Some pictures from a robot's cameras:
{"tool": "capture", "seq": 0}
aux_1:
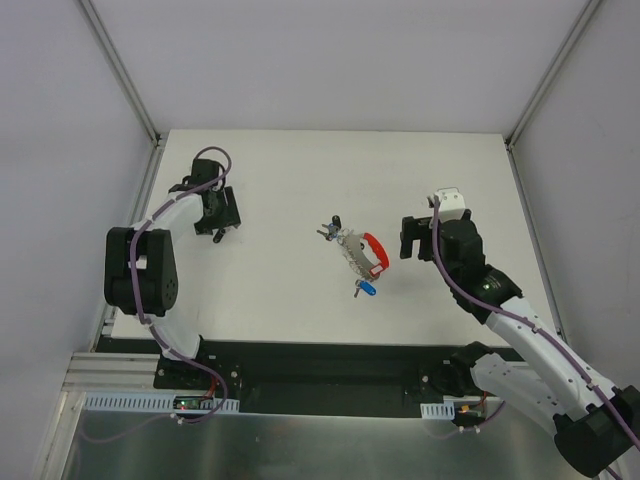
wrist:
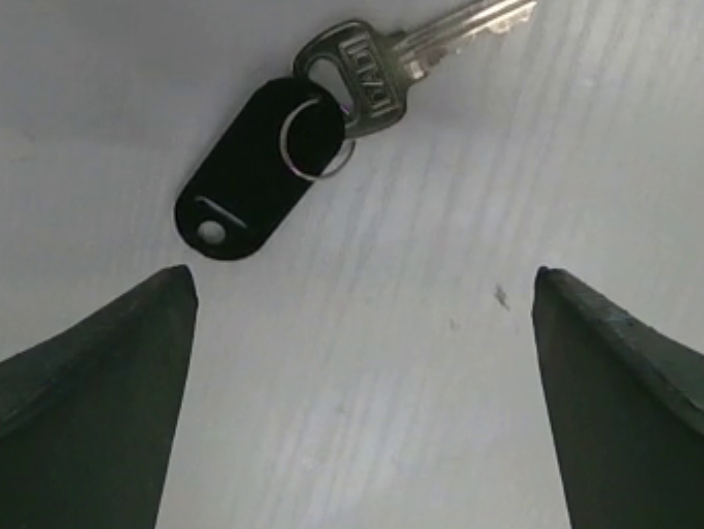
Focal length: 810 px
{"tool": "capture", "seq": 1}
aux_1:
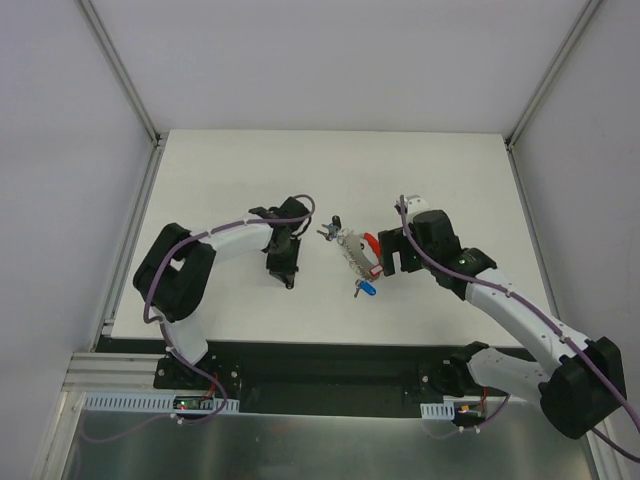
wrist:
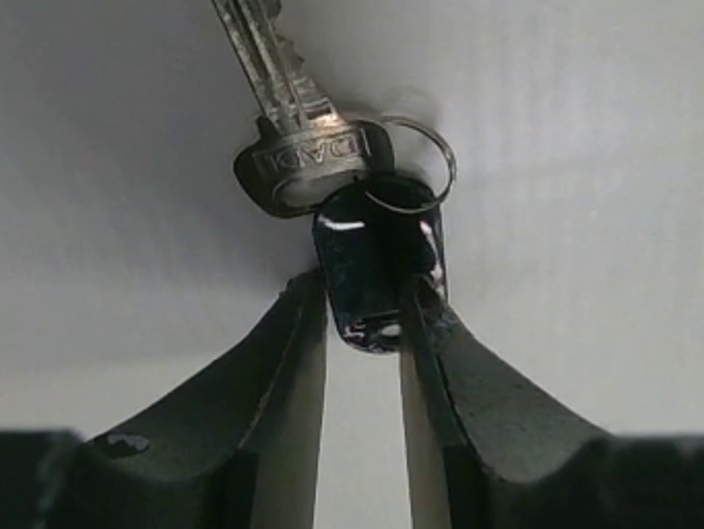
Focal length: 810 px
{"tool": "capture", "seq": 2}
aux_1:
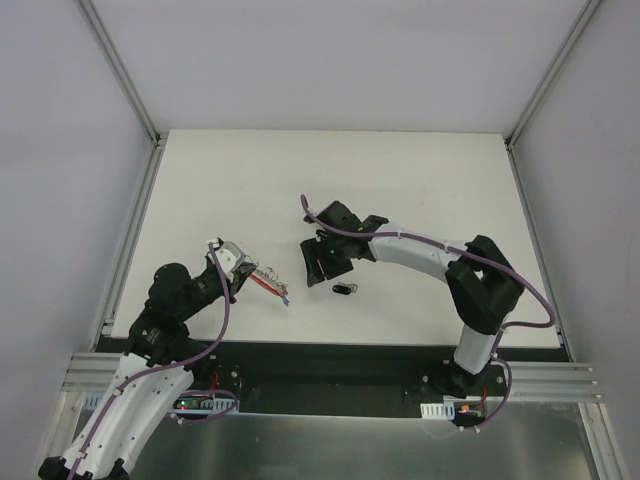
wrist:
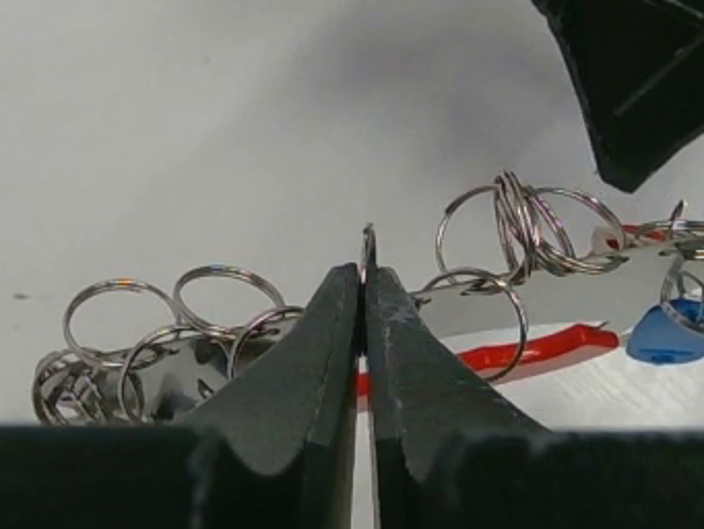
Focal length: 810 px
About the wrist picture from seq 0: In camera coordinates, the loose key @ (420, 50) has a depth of 7 inches.
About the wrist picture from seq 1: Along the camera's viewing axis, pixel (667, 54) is 5 inches out.
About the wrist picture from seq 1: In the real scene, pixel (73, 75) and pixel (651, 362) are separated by 5 inches, point to point.
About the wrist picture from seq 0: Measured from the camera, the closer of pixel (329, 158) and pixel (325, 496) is pixel (329, 158).
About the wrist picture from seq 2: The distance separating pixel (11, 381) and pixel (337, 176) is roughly 6 inches.
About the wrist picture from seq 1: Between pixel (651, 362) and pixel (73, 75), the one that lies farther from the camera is pixel (651, 362).
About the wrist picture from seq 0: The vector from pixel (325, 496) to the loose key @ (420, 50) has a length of 5 inches.
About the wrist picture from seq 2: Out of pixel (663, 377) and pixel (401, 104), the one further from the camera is pixel (401, 104).
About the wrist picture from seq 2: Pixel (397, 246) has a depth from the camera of 13 inches.
